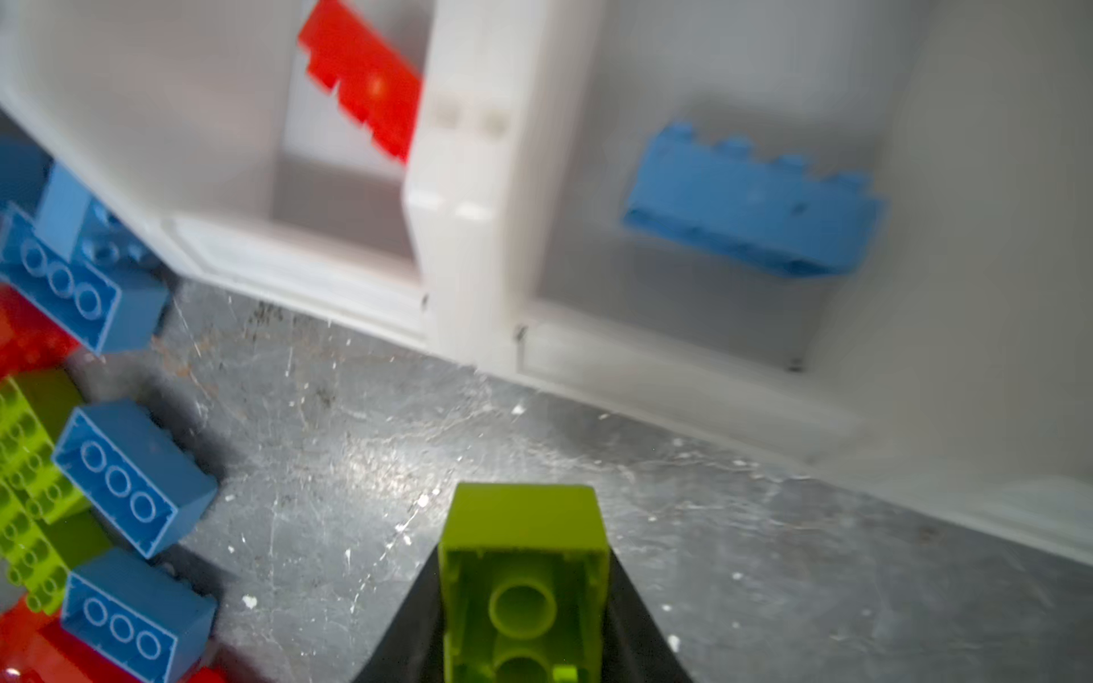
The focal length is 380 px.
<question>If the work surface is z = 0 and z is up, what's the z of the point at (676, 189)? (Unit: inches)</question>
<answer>1.4</answer>
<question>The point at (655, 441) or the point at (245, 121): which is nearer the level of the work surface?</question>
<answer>point at (655, 441)</answer>
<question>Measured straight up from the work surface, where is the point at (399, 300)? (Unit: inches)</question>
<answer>1.7</answer>
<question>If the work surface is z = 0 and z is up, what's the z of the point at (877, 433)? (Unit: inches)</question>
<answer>1.8</answer>
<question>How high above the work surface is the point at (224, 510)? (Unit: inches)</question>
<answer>0.0</answer>
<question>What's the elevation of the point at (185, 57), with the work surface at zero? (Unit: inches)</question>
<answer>1.7</answer>
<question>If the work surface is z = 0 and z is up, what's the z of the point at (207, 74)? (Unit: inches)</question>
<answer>1.4</answer>
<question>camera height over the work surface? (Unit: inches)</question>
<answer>6.0</answer>
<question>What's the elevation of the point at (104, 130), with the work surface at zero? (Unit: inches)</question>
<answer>2.4</answer>
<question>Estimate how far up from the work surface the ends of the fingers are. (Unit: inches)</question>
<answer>2.6</answer>
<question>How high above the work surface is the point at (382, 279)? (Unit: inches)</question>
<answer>1.8</answer>
